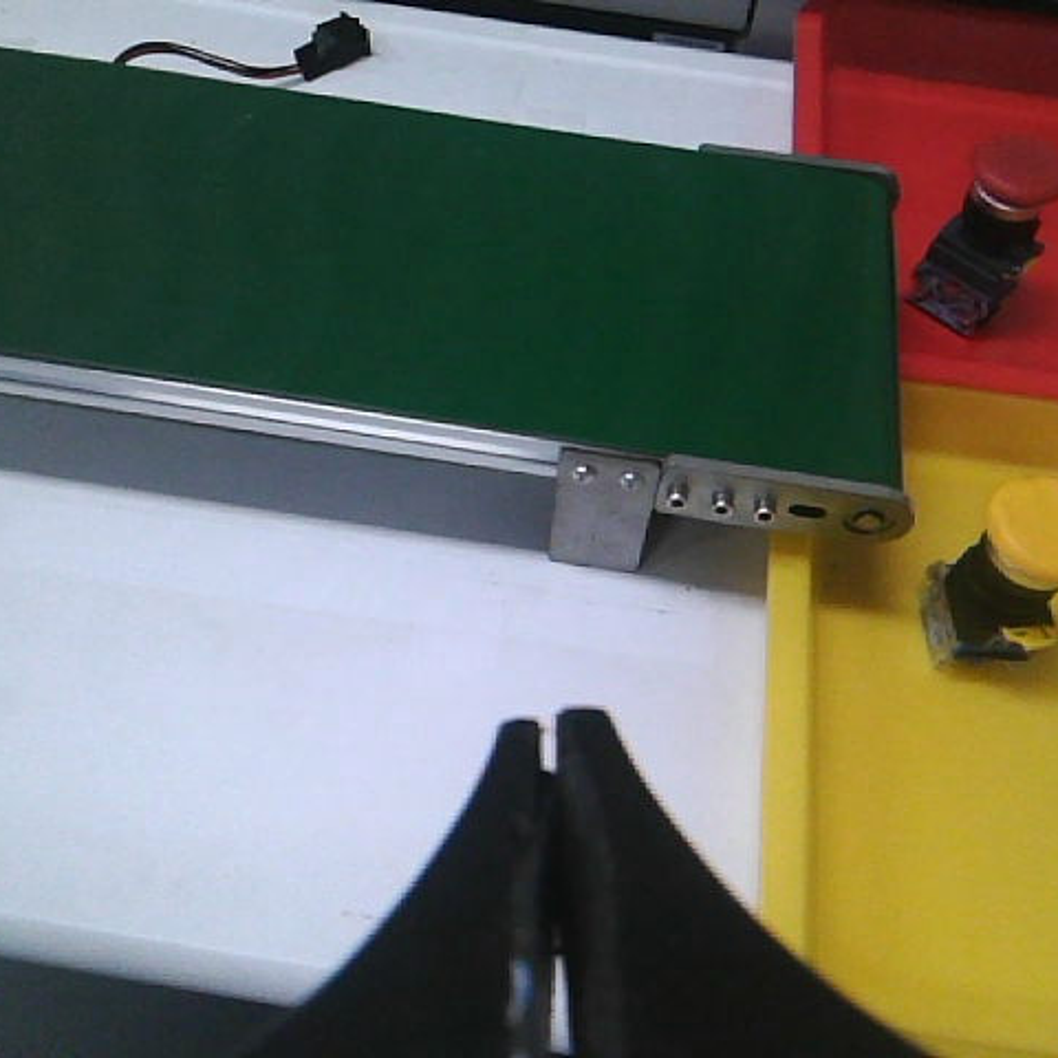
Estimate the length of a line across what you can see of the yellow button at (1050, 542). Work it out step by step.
Actual size ≈ 3.6 cm
Edge pixels: (1050, 477), (1050, 587)
Size in the image = 587 - 477 = 110 px
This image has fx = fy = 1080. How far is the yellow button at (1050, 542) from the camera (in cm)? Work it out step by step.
Distance = focal length · actual size / size in the image = 1080 · 3.6 / 110 = 35.3 cm
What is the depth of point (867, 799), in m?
0.357
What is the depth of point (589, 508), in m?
0.368
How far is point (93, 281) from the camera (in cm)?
37.1
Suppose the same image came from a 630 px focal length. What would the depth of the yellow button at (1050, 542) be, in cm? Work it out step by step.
Distance = focal length · actual size / size in the image = 630 · 3.6 / 110 = 20.6 cm
